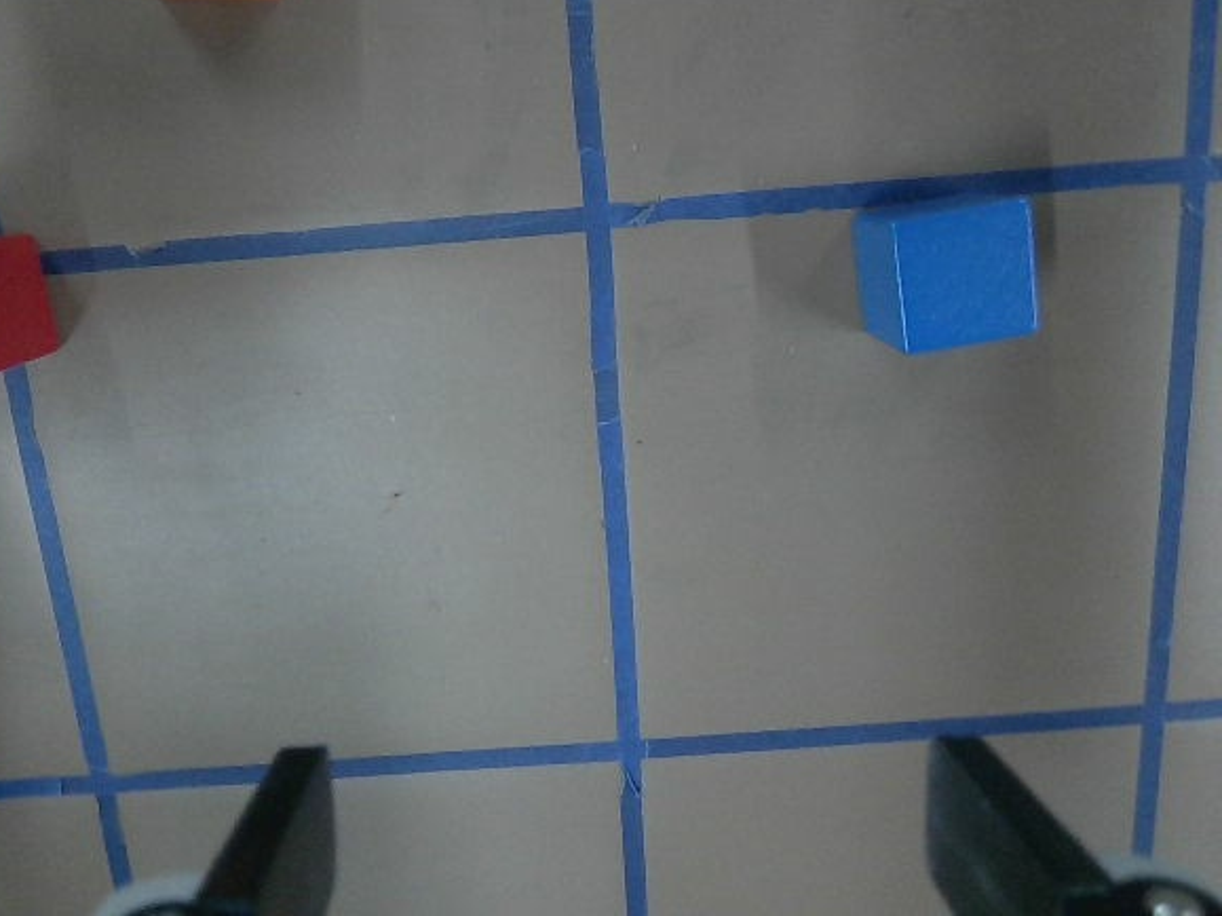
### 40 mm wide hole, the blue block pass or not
no

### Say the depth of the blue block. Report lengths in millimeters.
343 mm

